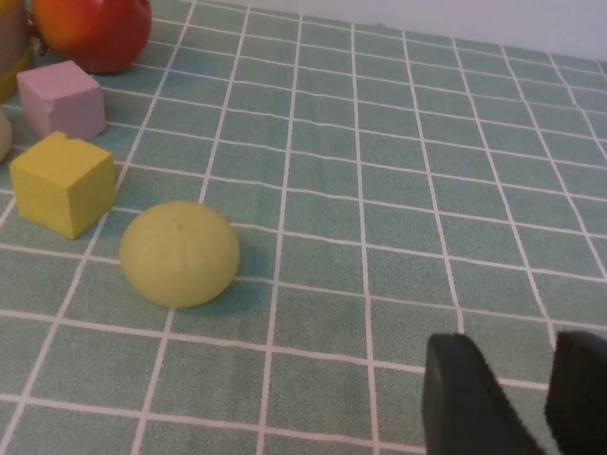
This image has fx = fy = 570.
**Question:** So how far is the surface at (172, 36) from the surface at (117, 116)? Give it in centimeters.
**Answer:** Approx. 12.7 centimeters.

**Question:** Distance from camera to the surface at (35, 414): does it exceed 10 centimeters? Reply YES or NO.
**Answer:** YES.

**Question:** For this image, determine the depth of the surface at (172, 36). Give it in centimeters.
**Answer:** Approx. 47.4 centimeters.

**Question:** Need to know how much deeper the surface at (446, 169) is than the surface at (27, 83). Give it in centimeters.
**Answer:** Approx. 6.9 centimeters.

